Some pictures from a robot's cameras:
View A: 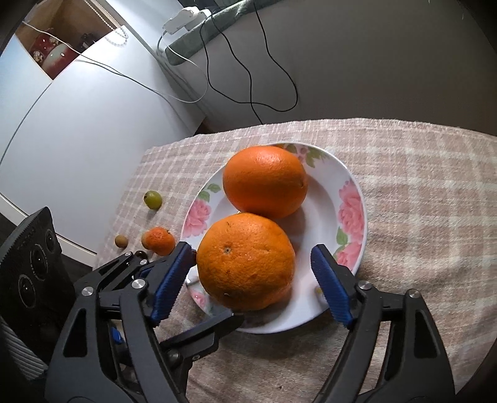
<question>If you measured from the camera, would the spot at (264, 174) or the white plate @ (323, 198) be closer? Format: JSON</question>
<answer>{"estimate": "spot at (264, 174)"}</answer>
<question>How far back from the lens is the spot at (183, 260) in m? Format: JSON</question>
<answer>{"estimate_m": 0.10}</answer>
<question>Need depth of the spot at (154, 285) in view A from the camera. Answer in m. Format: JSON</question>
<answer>{"estimate_m": 0.07}</answer>
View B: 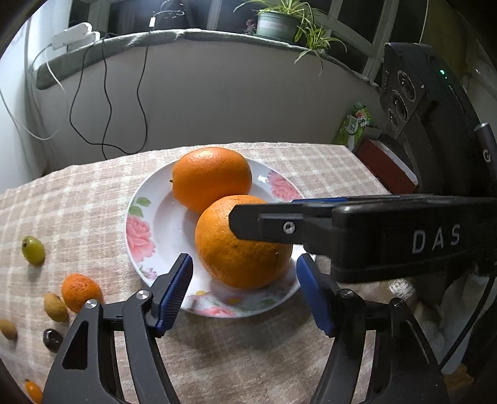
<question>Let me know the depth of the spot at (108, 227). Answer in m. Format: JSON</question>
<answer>{"estimate_m": 0.17}</answer>
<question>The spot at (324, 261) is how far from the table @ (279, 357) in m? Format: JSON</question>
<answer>{"estimate_m": 0.11}</answer>
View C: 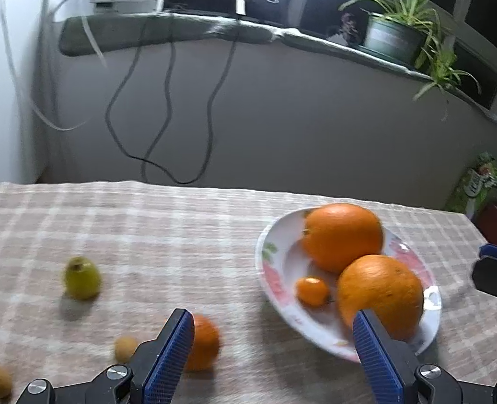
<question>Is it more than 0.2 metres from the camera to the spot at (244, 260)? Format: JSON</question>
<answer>{"estimate": true}</answer>
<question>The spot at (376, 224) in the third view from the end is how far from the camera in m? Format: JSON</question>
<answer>{"estimate_m": 0.14}</answer>
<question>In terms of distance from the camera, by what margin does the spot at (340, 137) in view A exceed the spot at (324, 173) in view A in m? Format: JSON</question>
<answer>{"estimate_m": 0.04}</answer>
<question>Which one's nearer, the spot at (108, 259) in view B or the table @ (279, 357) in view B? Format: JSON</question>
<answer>{"estimate": "table @ (279, 357) in view B"}</answer>
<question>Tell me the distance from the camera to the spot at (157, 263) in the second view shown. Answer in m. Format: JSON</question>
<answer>{"estimate_m": 0.13}</answer>
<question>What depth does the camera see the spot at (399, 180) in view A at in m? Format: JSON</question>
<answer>{"estimate_m": 0.14}</answer>
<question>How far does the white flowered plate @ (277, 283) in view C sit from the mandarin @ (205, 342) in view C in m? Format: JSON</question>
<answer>{"estimate_m": 0.08}</answer>
